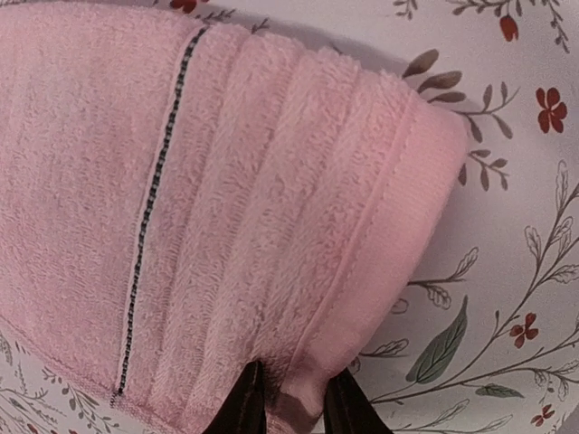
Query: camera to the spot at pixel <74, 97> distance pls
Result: 8.2 cm
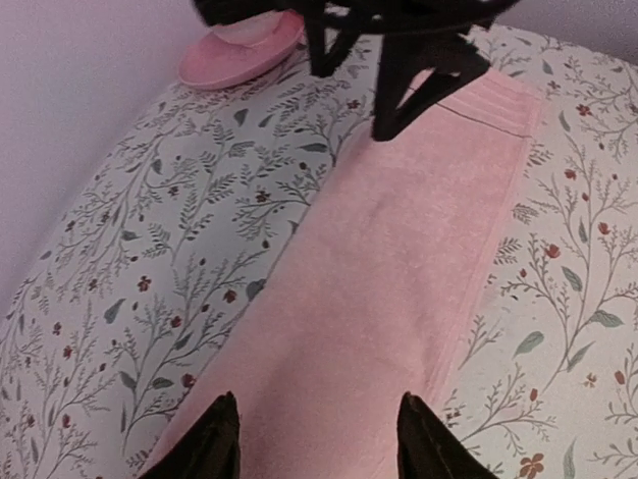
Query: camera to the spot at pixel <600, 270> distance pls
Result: 20.3 cm
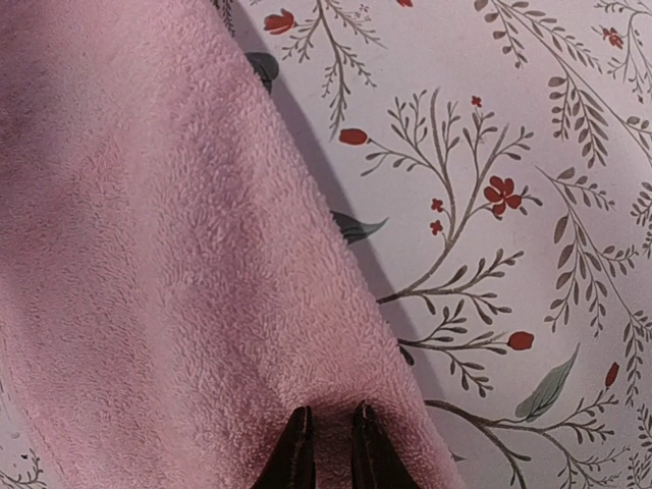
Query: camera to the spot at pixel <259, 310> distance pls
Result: 9.2 cm
